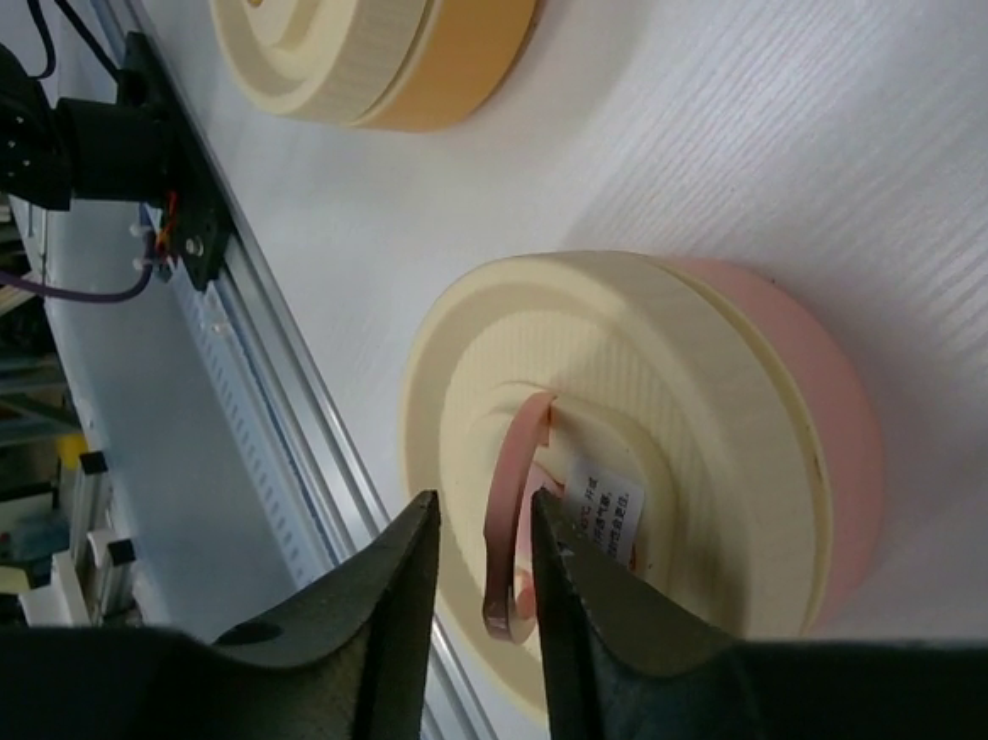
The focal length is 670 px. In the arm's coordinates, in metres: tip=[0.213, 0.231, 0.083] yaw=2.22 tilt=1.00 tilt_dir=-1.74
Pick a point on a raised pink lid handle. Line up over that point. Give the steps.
Raised pink lid handle: pixel (504, 508)
Spot straight below the gripper: (668, 444)
Offset right in the picture ~ 0.019 m, after correcting for the viewing angle (in raw pixels, the point is left of the landing spot)
Offset up in the picture ~ 0.007 m, after correcting for the viewing angle (in raw pixels, the point is below the landing spot)
Picture right, in the arm's axes = (cos(yaw), sin(yaw)) = (cos(2.22), sin(2.22)) = (-0.605, 0.797)
Picture up, in the arm's axes = (-sin(yaw), cos(yaw)) = (-0.797, -0.605)
Move = offset right * picture right + offset up * picture up = 0.019 * (-0.605, 0.797) + 0.007 * (-0.797, -0.605) = (-0.017, 0.011) m
Goal = tip + move = (0.213, 0.231) + (-0.017, 0.011) = (0.196, 0.242) m
Length of the move = sqrt((-0.017)**2 + 0.011**2) = 0.02025 m
Lined up before the move (within 0.02 m)? 0.02025 >= 0.02, so no
